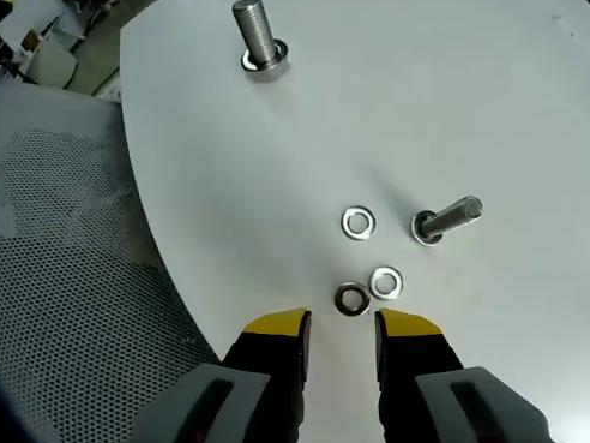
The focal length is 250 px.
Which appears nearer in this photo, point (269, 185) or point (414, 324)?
point (414, 324)

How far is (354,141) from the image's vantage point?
0.149 metres

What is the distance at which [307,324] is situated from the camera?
10.1 cm

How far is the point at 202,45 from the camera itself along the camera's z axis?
19.7 cm

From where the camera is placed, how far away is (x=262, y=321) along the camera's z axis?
0.095 metres

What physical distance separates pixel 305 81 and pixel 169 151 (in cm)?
11.6

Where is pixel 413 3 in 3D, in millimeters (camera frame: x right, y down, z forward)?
(112, -223, 165)

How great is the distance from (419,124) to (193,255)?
17.1 cm

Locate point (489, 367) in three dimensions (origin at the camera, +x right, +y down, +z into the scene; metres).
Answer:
(0.120, 0.101, 0.107)

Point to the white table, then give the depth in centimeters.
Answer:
[504, 67], 13.6 centimeters

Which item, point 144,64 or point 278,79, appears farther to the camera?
point 144,64

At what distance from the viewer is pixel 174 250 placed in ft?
0.524

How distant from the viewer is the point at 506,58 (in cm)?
13.7

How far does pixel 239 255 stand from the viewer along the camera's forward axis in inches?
5.91

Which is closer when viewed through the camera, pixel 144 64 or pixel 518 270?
pixel 518 270

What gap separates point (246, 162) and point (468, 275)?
155mm

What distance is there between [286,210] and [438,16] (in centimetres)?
24.0

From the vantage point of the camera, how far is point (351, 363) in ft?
0.418
